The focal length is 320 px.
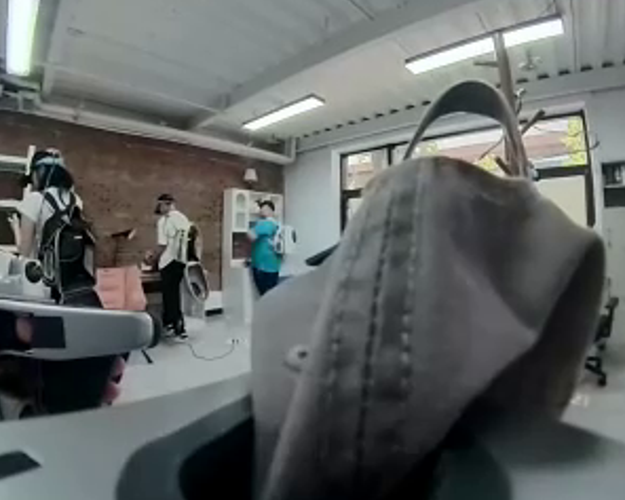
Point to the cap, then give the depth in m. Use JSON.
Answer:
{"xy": [433, 323], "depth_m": 0.065}

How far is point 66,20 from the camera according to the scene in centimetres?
179.8

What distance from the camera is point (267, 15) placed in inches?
86.03

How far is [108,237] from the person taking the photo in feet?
12.441

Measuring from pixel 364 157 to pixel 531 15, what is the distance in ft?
10.501

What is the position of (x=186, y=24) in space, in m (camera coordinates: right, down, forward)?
(-1.099, -1.908, 2.229)

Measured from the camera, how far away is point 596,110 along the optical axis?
2653mm

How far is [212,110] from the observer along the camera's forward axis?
377.5 cm

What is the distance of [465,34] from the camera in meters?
2.317

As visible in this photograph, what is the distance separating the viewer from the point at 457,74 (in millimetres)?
3062

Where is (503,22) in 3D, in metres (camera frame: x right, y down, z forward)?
(1.641, -1.906, 2.050)

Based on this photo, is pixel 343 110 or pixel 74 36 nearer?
pixel 74 36

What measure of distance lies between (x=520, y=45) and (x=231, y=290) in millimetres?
4843

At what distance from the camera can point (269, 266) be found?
14.549 feet

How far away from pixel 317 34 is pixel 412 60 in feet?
2.931

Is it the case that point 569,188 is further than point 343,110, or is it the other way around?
point 343,110

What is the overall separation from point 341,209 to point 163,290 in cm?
297.1

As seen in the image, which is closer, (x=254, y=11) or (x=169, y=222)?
(x=254, y=11)
